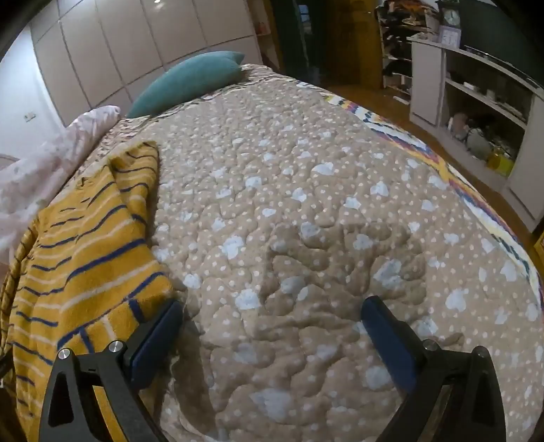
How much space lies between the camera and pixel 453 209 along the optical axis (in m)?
0.117

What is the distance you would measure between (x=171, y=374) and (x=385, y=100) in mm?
2153

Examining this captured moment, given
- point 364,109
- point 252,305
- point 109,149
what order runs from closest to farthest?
point 252,305 < point 364,109 < point 109,149

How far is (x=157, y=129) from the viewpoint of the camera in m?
0.421

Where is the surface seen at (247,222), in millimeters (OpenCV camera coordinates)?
(-17, 1, 148)

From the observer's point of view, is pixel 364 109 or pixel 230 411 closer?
pixel 230 411

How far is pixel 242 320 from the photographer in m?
0.103

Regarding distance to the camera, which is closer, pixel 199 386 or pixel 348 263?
pixel 199 386

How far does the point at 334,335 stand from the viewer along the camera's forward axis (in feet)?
0.293

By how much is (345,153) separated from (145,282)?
185mm

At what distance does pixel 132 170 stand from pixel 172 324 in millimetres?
216

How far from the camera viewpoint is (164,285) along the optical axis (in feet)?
0.357

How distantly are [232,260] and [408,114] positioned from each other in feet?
5.981

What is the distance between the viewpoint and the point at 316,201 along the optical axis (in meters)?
0.148

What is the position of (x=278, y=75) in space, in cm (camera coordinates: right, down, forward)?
(2.0, -46.7, 57.8)

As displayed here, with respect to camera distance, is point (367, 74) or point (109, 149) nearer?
point (109, 149)

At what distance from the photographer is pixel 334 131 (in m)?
0.212

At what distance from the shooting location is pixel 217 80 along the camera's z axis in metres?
0.561

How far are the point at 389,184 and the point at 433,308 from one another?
0.097 m

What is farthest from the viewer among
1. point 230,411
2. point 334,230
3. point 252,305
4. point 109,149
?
point 109,149

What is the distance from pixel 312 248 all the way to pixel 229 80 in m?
0.670

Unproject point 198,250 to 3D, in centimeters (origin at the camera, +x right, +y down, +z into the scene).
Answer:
(-5.0, 2.0, 14.3)

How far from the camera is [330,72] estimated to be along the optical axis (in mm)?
2376
